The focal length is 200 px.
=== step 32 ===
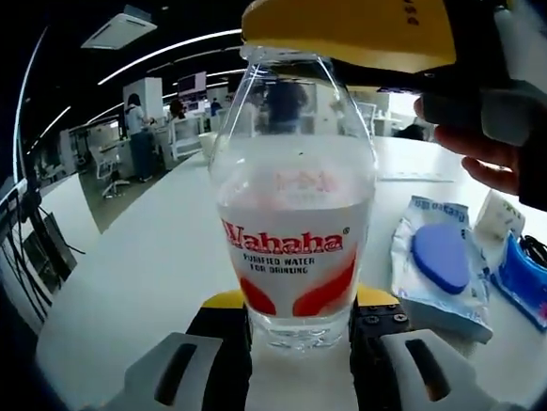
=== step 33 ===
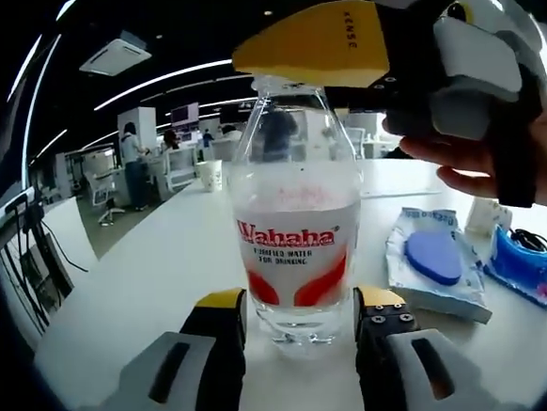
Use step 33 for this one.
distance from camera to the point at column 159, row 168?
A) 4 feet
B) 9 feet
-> B
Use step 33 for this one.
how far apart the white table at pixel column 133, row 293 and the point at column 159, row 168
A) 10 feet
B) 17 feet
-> A
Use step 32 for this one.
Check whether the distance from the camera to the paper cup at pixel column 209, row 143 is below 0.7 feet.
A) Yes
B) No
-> B
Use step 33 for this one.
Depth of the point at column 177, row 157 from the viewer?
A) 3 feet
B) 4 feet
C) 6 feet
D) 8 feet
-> D
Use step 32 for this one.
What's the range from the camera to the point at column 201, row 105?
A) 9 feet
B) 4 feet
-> A
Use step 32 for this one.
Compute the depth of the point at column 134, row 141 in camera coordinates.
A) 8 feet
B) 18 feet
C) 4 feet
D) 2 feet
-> A
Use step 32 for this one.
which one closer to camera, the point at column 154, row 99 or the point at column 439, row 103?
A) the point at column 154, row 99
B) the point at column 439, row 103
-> B
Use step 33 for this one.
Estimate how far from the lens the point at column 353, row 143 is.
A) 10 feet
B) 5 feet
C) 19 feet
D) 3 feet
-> A
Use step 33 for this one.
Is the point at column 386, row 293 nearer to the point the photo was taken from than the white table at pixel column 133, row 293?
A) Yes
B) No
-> A
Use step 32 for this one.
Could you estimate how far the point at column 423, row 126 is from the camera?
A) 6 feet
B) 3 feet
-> A
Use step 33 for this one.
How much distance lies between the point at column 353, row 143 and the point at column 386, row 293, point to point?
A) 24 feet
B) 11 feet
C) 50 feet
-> B
